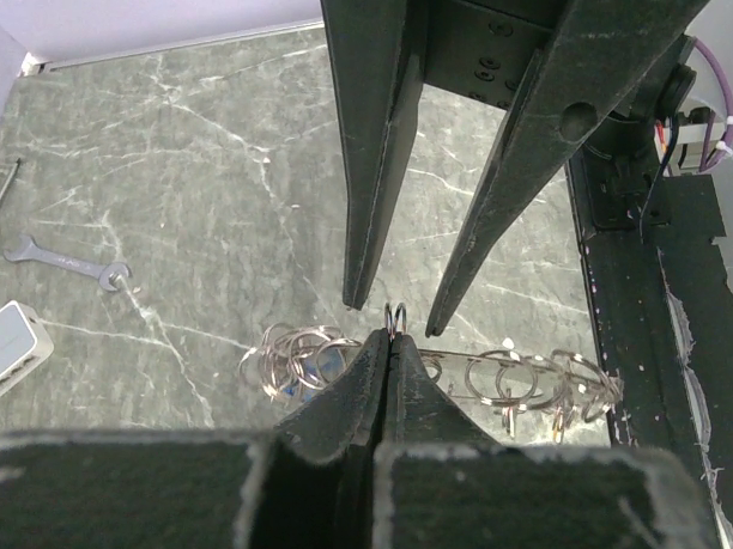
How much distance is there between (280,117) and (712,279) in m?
0.479

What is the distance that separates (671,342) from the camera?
1.337ft

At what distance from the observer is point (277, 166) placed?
1.921 ft

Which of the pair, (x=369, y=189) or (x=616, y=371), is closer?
(x=369, y=189)

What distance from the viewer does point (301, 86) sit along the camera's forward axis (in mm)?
626

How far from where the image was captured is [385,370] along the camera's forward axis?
0.110 metres

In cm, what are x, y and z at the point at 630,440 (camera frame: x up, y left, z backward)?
(-13.2, -20.9, -38.9)

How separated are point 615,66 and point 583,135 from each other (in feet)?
0.055

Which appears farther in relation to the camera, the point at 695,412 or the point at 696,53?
the point at 696,53

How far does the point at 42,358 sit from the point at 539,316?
495 mm

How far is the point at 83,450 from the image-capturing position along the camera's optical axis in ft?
0.116

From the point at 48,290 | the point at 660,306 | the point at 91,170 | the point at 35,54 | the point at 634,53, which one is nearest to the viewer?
the point at 634,53

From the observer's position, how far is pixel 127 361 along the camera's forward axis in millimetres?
532

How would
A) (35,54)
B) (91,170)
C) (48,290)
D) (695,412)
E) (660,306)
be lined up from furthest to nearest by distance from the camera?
(35,54) > (91,170) > (48,290) > (660,306) > (695,412)

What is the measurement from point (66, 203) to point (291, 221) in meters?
0.287

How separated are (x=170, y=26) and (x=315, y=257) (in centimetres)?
44.2

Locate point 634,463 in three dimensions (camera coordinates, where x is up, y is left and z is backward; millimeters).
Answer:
(-12, -17, -31)

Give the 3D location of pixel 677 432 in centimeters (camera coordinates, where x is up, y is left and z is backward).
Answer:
(-12.4, -24.4, -38.1)

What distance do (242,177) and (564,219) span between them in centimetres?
34.9

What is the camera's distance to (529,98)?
0.357ft

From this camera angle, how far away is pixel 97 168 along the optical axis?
2.130 feet

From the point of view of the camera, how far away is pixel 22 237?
2.070 ft

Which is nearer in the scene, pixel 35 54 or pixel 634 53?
pixel 634 53
